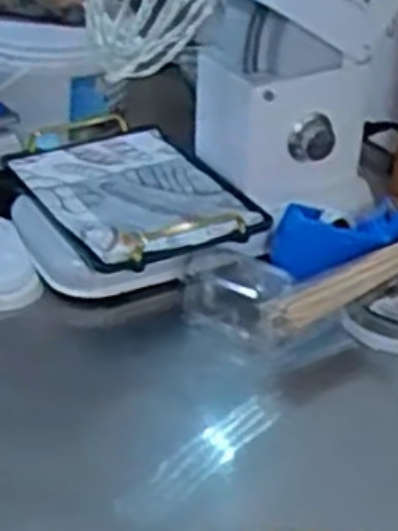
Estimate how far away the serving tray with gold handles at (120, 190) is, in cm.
120.6
